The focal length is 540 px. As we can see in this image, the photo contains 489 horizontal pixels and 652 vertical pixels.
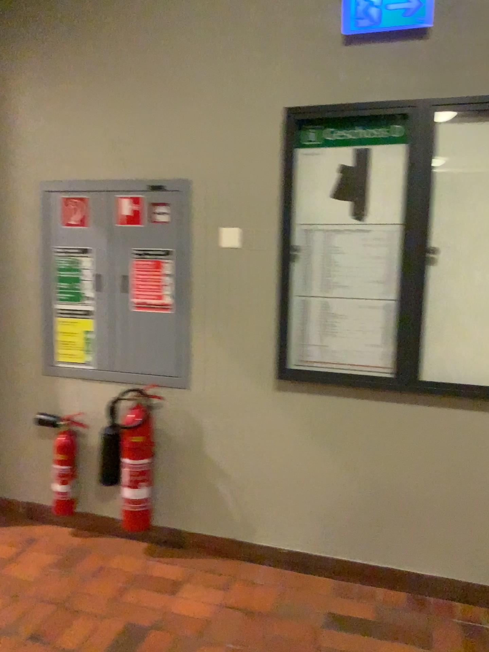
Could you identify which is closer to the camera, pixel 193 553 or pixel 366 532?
pixel 366 532

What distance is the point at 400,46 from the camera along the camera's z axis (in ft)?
6.84

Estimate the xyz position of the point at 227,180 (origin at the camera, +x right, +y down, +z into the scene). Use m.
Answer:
(-0.07, -0.60, 2.37)

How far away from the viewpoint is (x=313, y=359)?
233 centimetres

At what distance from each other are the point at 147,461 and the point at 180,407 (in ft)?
1.03

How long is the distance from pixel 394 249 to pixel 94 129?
1477mm

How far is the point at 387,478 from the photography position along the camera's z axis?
229cm

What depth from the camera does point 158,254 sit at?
2496 mm

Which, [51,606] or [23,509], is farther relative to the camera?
[23,509]

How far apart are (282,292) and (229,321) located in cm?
28

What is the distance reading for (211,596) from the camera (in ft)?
7.36

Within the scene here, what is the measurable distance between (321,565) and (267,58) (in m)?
2.20

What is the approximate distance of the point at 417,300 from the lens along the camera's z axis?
7.11ft

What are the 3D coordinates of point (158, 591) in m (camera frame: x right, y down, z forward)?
(-0.36, 1.14, 2.27)

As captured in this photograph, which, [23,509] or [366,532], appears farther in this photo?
[23,509]

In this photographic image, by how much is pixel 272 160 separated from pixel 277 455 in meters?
1.29

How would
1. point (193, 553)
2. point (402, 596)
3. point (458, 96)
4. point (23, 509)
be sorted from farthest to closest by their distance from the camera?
point (23, 509) → point (193, 553) → point (402, 596) → point (458, 96)

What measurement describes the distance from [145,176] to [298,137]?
0.71 m

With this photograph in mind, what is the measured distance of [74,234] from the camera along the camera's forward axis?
2646mm

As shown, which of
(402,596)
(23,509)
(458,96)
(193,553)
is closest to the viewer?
(458,96)

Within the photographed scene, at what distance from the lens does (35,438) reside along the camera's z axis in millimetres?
2799

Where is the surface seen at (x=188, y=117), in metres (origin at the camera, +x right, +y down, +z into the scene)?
(-0.24, -0.89, 2.39)

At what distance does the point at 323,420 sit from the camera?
7.70ft
